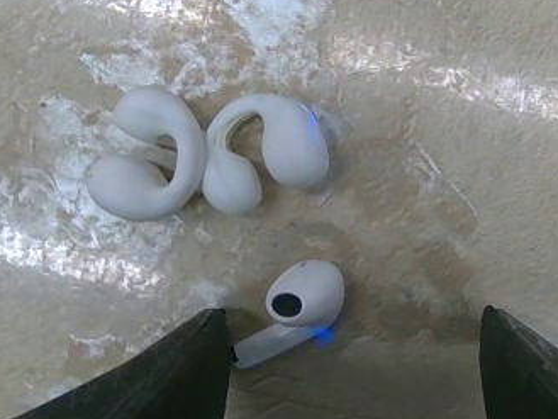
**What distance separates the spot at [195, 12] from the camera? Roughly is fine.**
15 centimetres

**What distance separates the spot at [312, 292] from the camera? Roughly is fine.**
13 centimetres

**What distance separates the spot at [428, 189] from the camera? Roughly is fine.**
15 centimetres

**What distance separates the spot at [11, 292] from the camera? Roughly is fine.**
16 centimetres

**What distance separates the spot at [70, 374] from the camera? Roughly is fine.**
16 centimetres

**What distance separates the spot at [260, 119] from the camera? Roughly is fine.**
15 centimetres

